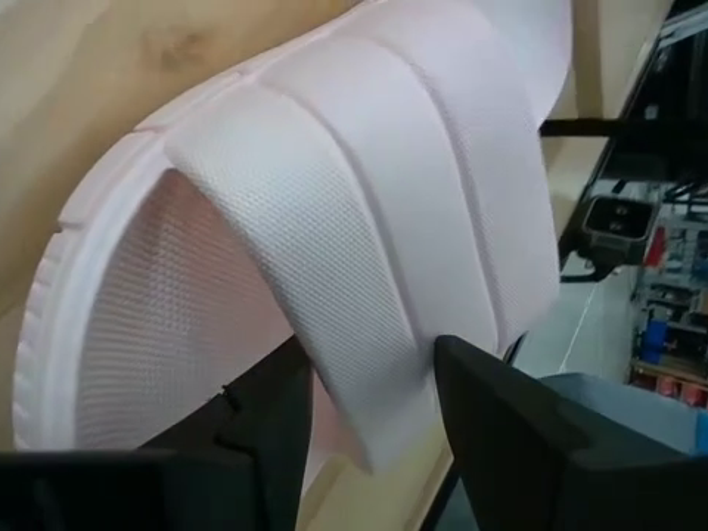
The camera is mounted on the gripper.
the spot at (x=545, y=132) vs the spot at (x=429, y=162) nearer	The spot at (x=429, y=162).
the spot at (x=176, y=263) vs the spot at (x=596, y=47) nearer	The spot at (x=176, y=263).
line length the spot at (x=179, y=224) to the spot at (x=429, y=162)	5.4 cm.
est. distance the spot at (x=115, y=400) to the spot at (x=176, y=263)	3.1 cm.
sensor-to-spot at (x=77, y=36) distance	9.2 cm.
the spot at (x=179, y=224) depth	10.0 cm.
